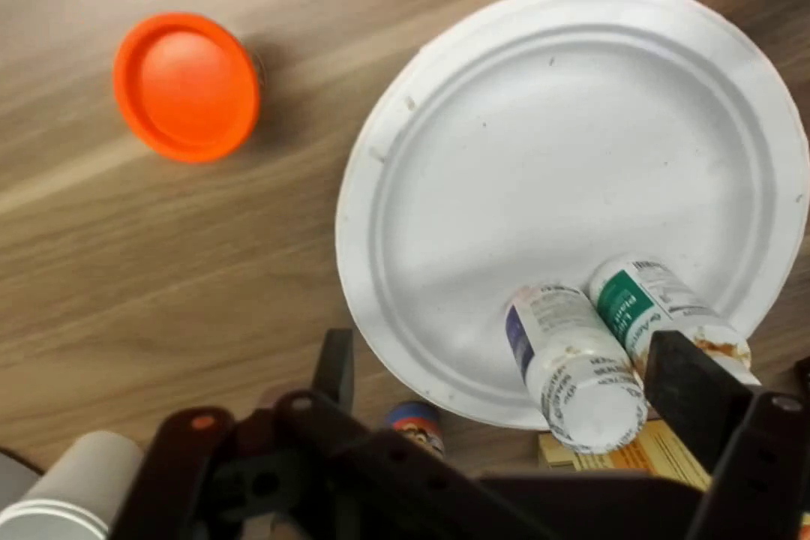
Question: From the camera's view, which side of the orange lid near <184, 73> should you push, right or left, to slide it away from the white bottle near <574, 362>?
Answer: right

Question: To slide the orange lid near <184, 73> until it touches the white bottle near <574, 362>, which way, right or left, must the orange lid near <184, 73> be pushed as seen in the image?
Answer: right

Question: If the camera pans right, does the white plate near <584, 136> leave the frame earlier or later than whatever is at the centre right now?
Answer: later

